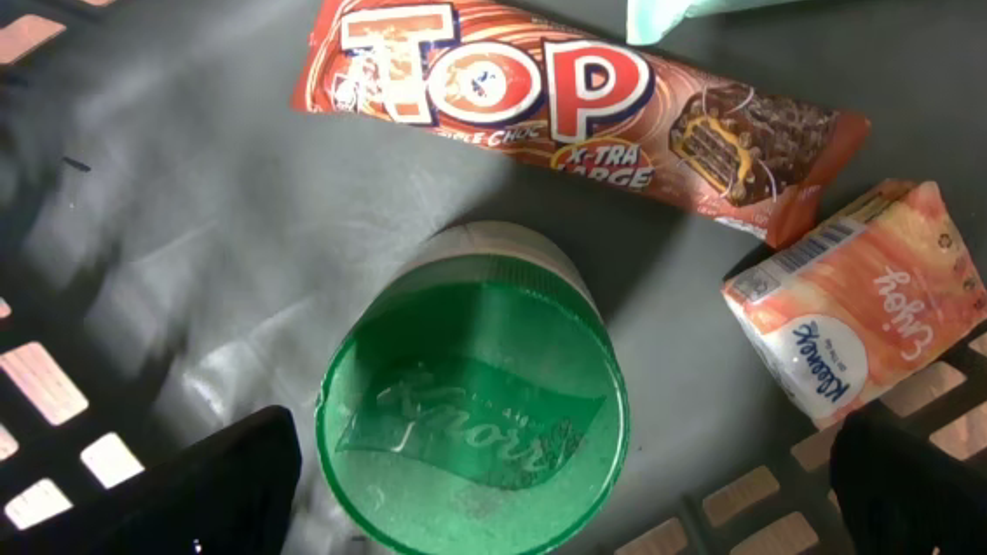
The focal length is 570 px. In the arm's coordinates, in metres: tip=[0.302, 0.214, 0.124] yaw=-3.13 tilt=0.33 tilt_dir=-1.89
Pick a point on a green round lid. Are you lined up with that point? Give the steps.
Green round lid: pixel (475, 398)
Going straight down, the gripper lands at: (545, 387)
Error right in the image ≈ -0.015 m
Error up in the image ≈ -0.002 m
Image right, in the arm's axes = (cos(yaw), sin(yaw)) = (cos(-3.13), sin(-3.13)) = (-1.000, -0.012)
Image up, in the arm's axes = (-sin(yaw), cos(yaw)) = (0.012, -1.000)
Move = error right · image right + error up · image up = -0.015 · (-1.000, -0.012) + (-0.002) · (0.012, -1.000) = (0.015, 0.002) m
Goal = tip + move = (0.302, 0.214) + (0.015, 0.002) = (0.317, 0.216) m
Length of the move = √(0.015² + 0.002²) = 0.015 m
Lined up (within 0.02 m)? 0.015 < 0.02, so yes
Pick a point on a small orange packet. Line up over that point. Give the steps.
Small orange packet: pixel (855, 308)
Going straight down, the gripper lands at: (545, 387)
Error right in the image ≈ 0.102 m
Error up in the image ≈ 0.002 m
Image right, in the arm's axes = (cos(yaw), sin(yaw)) = (cos(-3.13), sin(-3.13)) = (-1.000, -0.012)
Image up, in the arm's axes = (-sin(yaw), cos(yaw)) = (0.012, -1.000)
Move = error right · image right + error up · image up = 0.102 · (-1.000, -0.012) + 0.002 · (0.012, -1.000) = (-0.102, -0.003) m
Goal = tip + move = (0.302, 0.214) + (-0.102, -0.003) = (0.200, 0.211) m
Length of the move = √((-0.102)² + (-0.003)²) = 0.102 m
Lined up before the move (within 0.02 m)? 0.102 ≥ 0.02, so no
